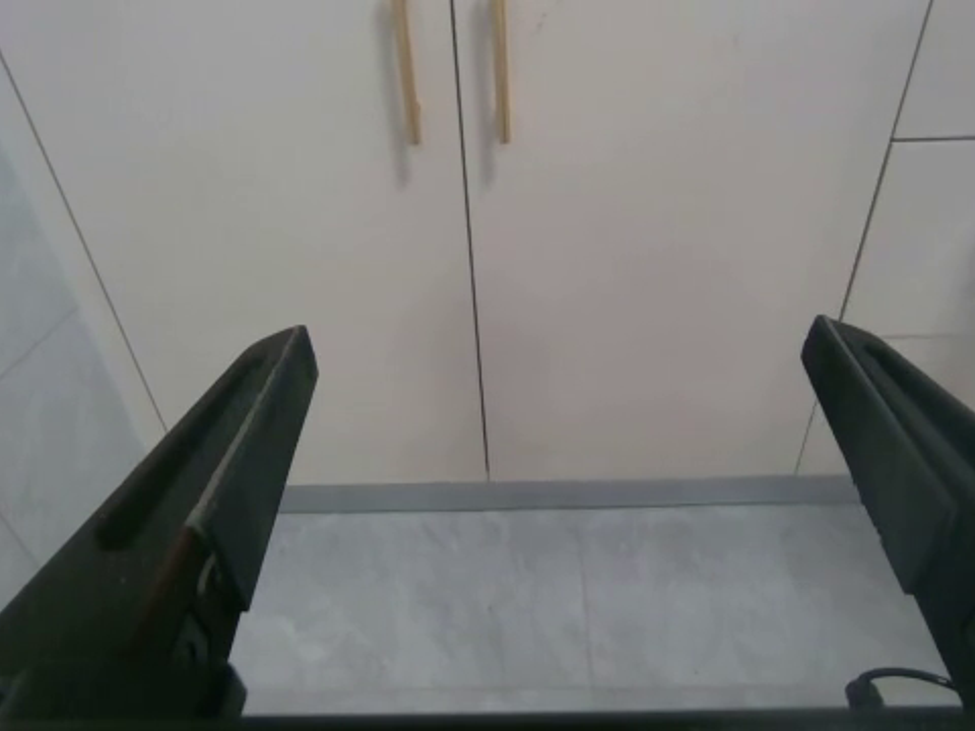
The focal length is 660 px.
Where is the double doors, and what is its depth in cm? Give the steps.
Position in the image: (456, 206)
Edge pixels: (84, 241), (860, 241)
Apparent size = 860 − 84 = 776 px
Actual size ≈ 81.5 cm
Depth = focal length × actual size ÷ apparent size = 660 × 81.5 ÷ 776 = 69.3 cm
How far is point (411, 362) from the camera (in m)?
0.788
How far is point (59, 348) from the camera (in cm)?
68.9
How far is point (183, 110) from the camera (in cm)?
60.5
